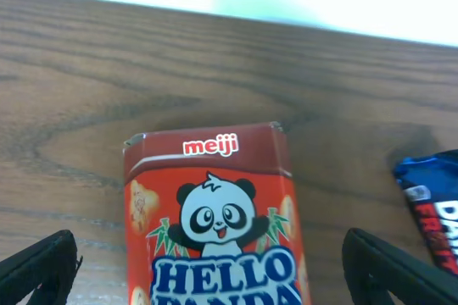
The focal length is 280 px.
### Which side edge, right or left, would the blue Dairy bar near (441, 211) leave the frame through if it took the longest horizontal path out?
Left.

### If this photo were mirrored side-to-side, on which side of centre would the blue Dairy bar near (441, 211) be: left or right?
Left.

